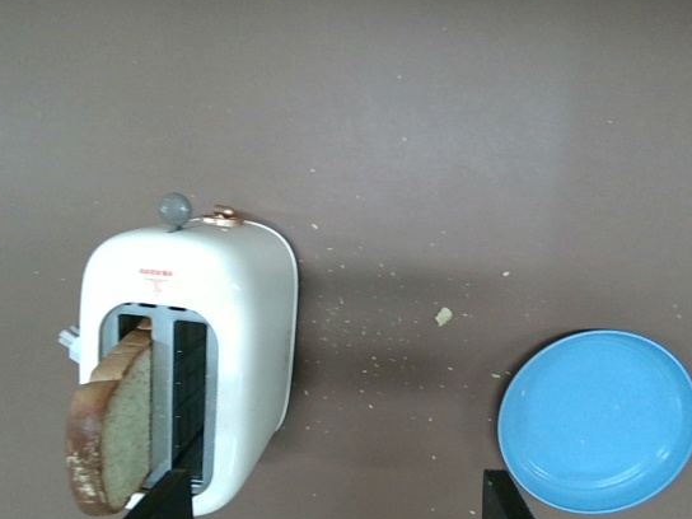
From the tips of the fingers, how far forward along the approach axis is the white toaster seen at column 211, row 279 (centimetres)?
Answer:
Around 18.2 cm forward.
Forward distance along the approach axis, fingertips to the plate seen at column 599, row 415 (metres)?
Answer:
Around 0.335 m to go.
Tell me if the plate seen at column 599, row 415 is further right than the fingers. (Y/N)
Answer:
Y.
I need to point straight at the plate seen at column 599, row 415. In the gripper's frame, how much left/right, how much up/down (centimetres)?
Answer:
In gripper coordinates, pointing the fingers straight at the plate seen at column 599, row 415 calls for a shift of 24.6 cm right and 9.2 cm down.
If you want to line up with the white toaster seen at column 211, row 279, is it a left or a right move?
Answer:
Left, judging by the image.
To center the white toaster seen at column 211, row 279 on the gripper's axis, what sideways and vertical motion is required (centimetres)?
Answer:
You'd move 10.0 cm left and 5.7 cm up.
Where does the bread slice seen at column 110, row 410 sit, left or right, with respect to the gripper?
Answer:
Left, judging by the image.
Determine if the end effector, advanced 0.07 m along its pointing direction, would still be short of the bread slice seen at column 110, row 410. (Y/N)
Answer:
Y.
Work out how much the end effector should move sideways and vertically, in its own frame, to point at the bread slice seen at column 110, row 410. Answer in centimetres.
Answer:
The gripper should go 15.0 cm left and 2.1 cm down.
